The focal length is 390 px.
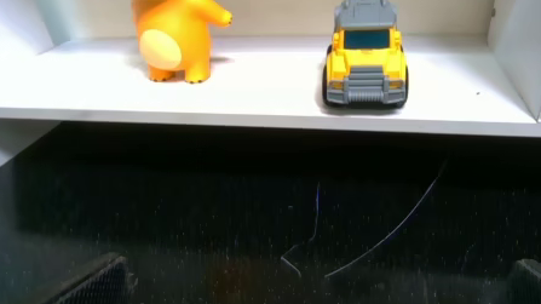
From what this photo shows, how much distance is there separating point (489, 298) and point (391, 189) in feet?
0.419

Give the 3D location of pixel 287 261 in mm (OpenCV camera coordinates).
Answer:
(13, 83, 297)

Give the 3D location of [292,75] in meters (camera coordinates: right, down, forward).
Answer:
(0.021, -0.071, 0.368)

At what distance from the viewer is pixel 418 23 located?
0.428 m

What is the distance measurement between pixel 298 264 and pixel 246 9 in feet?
1.020

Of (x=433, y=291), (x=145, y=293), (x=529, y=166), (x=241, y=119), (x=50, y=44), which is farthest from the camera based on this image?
(x=50, y=44)

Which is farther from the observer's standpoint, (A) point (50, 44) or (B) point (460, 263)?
(A) point (50, 44)

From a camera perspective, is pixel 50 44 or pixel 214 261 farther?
pixel 50 44

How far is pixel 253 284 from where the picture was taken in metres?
0.282

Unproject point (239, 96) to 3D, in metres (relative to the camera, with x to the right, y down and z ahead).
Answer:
(-0.026, -0.047, 0.339)

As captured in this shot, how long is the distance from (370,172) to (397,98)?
0.403ft

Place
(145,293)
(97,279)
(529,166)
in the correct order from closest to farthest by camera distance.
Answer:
1. (97,279)
2. (145,293)
3. (529,166)

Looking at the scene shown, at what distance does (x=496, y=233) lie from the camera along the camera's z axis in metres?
0.294

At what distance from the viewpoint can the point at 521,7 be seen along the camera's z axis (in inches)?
11.87

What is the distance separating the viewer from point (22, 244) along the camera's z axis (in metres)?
0.346

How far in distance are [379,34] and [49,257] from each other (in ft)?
1.027

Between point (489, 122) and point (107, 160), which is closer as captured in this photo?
point (489, 122)

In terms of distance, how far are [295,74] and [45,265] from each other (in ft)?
0.875

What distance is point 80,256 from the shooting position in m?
0.327

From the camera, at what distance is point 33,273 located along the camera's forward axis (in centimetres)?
31.5

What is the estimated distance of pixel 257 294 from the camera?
27.4 cm

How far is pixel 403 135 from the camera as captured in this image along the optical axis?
42.7cm

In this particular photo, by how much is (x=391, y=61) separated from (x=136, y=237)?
0.250 m
